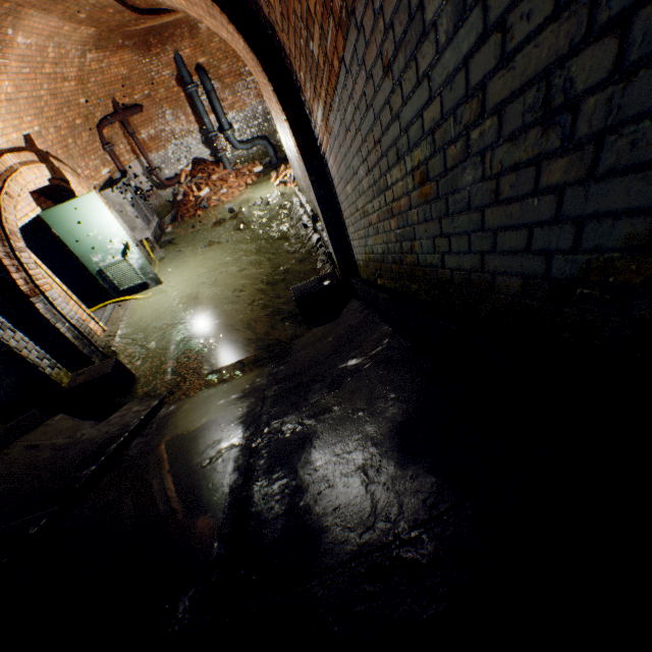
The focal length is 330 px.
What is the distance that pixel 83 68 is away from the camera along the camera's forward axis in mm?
7211

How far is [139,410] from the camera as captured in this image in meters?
4.26

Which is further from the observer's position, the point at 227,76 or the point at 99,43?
the point at 227,76

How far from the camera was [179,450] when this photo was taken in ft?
9.61

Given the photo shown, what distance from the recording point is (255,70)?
5.97 meters

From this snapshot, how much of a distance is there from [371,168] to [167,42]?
34.7 ft

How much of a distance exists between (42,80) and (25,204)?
2.38 m

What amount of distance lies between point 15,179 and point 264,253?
4.30 metres

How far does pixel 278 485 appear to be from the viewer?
1.76 m

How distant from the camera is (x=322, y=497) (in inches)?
59.6

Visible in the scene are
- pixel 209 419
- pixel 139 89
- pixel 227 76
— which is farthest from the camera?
pixel 227 76

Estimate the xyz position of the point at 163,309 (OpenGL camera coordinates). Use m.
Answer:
(-3.48, 0.36, -6.98)

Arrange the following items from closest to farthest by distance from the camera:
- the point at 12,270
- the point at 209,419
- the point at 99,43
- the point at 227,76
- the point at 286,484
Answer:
the point at 286,484
the point at 209,419
the point at 12,270
the point at 99,43
the point at 227,76

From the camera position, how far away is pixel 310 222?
289 inches

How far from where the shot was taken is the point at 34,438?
12.4ft

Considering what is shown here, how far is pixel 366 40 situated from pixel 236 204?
9.44m

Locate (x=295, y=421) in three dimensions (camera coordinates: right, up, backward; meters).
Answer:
(-0.22, -0.69, -2.35)

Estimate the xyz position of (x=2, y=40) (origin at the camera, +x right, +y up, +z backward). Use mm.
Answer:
(-4465, 3945, -4500)

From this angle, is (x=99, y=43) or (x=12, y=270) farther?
(x=99, y=43)

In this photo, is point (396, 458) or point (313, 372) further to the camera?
point (313, 372)

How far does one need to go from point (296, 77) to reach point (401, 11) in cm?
223

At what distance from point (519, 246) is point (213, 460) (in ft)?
8.13

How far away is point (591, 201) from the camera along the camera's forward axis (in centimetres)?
73
